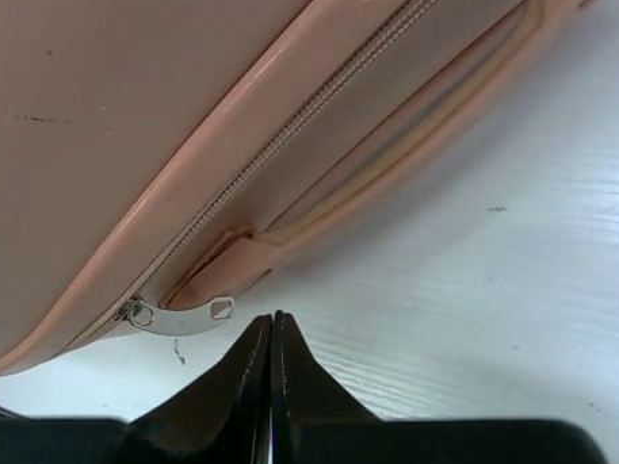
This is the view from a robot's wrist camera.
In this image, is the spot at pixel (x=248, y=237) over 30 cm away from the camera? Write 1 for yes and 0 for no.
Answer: 0
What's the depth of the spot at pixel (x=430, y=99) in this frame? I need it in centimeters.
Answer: about 16.0 cm
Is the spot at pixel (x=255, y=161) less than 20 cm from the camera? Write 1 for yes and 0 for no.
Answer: 1
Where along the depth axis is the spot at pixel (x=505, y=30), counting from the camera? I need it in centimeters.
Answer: about 14.9 cm
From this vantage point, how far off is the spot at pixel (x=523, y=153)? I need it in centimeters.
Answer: about 23.7 cm
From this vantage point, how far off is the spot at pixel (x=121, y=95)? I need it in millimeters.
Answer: about 105 mm
